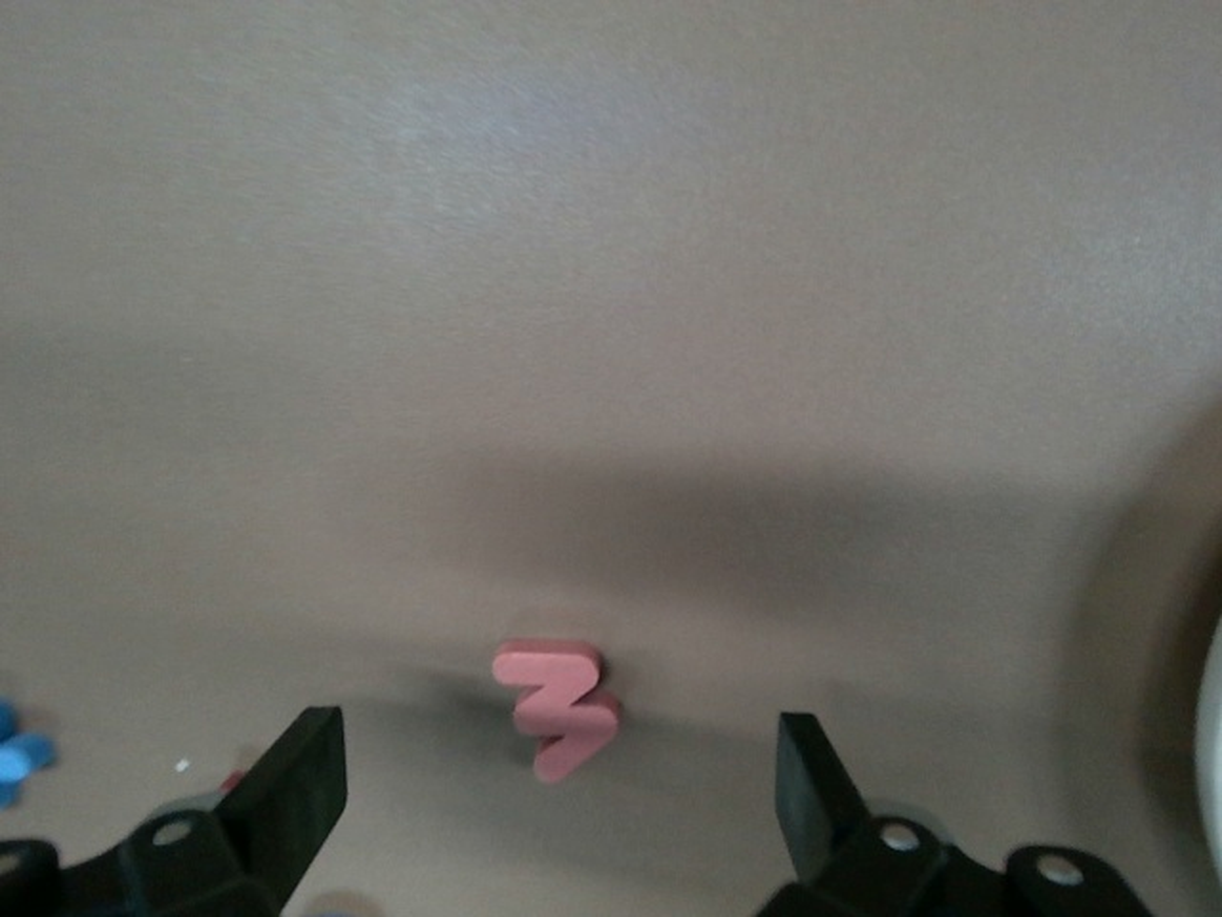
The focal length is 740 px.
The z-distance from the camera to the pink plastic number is 179 millimetres.
